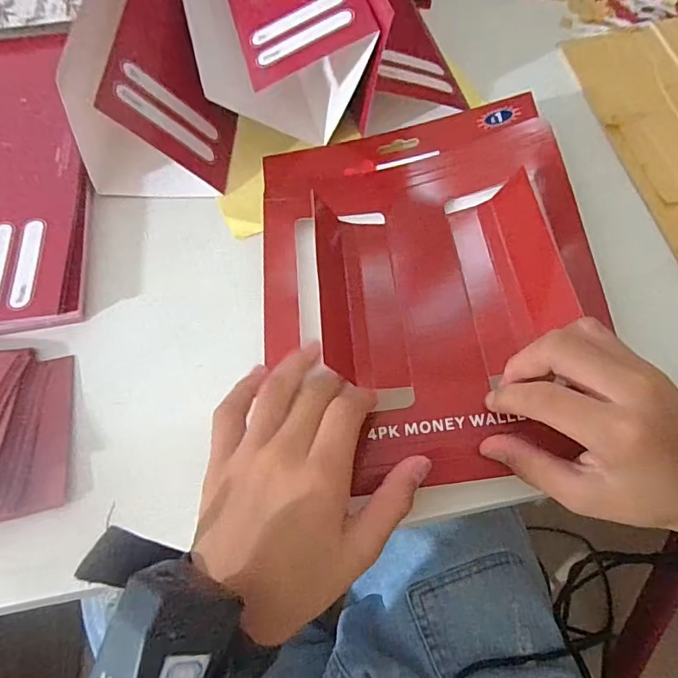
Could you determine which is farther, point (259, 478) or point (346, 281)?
point (346, 281)

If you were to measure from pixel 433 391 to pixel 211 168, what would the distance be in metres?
0.229

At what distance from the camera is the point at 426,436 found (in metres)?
0.241

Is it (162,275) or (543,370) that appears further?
(162,275)

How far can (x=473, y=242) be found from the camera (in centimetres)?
30.5

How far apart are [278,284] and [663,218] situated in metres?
0.254

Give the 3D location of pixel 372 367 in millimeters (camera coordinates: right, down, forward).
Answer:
(19, 17, 260)

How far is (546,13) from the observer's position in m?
0.437

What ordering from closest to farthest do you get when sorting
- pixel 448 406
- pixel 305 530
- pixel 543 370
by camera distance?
pixel 305 530 < pixel 543 370 < pixel 448 406

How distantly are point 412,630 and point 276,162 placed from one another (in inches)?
13.81

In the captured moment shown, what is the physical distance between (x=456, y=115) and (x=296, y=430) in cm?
26.7

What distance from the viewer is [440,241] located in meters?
0.312

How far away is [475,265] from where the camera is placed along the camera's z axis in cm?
29.5

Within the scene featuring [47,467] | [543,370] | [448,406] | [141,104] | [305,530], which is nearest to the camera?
[305,530]

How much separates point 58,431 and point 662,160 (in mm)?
425

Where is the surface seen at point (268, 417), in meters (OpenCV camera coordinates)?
(-0.030, 0.037, 0.224)

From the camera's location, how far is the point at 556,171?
1.005 feet

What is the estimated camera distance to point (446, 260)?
11.91 inches

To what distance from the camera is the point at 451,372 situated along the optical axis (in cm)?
25.7

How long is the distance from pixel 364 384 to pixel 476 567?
0.625ft

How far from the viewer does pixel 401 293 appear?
11.50 inches

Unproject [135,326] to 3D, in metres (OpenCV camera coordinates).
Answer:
(-0.124, -0.004, 0.330)

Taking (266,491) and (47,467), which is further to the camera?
(47,467)
